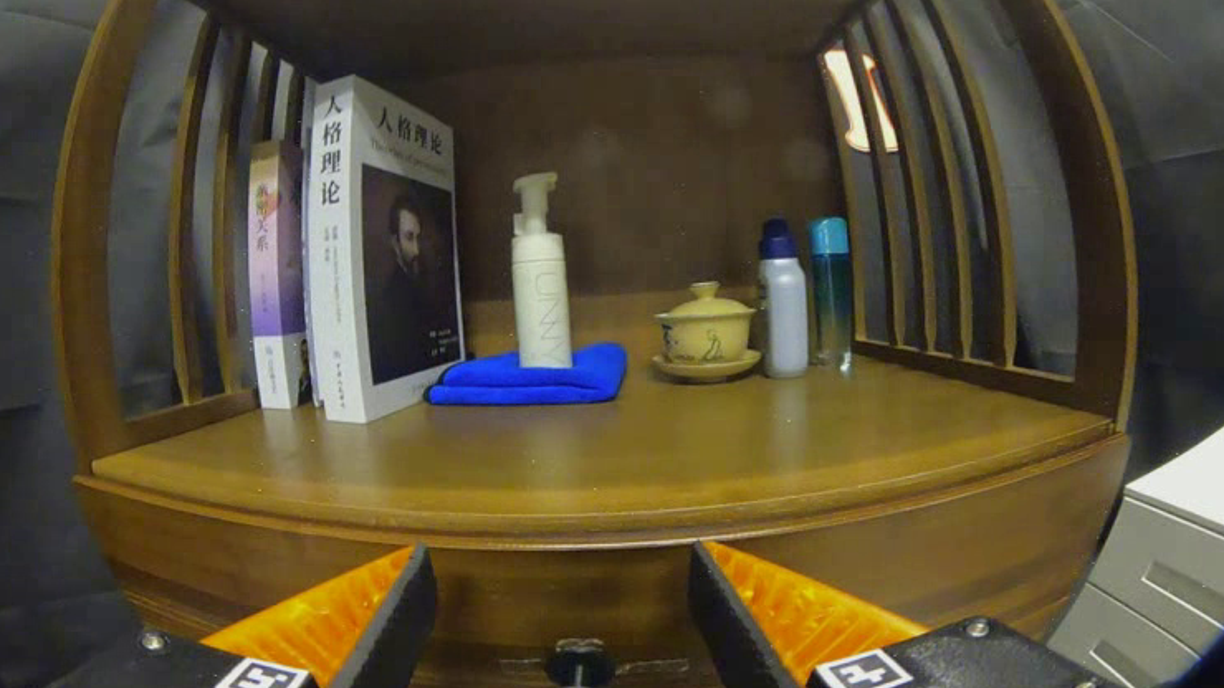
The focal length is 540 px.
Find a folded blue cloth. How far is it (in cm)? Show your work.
Location: (530, 377)
Edge pixels: (428, 391), (626, 369)
Span in the image = sqrt((626 - 428)^2 + (391 - 369)^2) = 199 px
Real span: about 14.7 cm
Distance from the camera = focal length * real span / span in the image = 540 * 14.7 / 199 = 39.9 cm
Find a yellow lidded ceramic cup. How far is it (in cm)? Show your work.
Location: (707, 331)
Edge pixels: (662, 332), (750, 332)
Span in the image = 750 - 662 = 88 px
Real span: about 6.8 cm
Distance from the camera = focal length * real span / span in the image = 540 * 6.8 / 88 = 41.7 cm
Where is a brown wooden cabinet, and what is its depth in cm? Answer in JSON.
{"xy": [607, 599], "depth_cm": 17.2}
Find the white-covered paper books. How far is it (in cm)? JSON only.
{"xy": [381, 252], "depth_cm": 36.2}
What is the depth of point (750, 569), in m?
0.130
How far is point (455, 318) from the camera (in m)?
0.472
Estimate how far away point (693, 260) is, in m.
0.523
